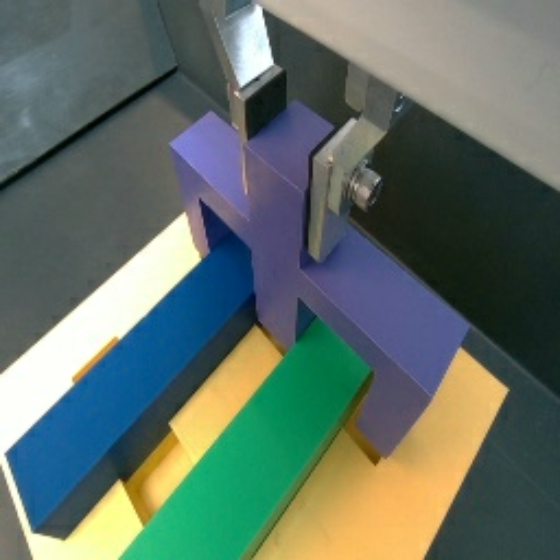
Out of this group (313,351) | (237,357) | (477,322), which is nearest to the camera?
(313,351)

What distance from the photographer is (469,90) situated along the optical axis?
0.210 feet

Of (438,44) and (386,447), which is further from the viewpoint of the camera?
(386,447)

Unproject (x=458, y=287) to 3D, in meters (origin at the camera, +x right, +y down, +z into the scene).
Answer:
(0.150, 0.005, 0.275)

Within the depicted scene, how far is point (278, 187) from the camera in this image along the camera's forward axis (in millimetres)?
131

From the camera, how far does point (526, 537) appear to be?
0.212 meters

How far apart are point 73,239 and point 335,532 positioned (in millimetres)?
313

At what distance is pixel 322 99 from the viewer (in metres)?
0.306

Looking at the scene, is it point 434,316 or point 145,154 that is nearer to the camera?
point 434,316

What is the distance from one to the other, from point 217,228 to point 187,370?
0.237 feet

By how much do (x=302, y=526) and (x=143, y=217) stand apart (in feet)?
0.882

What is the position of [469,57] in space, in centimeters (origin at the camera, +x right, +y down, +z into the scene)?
(3.5, -3.0, 6.1)

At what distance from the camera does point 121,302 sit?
23.7cm

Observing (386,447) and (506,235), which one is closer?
(386,447)

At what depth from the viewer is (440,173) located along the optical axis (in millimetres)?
253

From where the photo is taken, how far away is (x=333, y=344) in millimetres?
187

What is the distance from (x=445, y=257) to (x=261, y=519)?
0.693 ft

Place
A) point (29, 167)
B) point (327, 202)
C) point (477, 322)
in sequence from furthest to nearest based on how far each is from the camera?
1. point (29, 167)
2. point (477, 322)
3. point (327, 202)

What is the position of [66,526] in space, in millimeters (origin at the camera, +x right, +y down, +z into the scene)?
(-104, 93, 170)

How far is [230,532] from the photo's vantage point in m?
0.150

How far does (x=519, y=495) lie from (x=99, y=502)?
0.258 metres

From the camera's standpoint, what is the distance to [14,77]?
1.248 feet

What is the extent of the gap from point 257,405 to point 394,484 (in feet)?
0.263
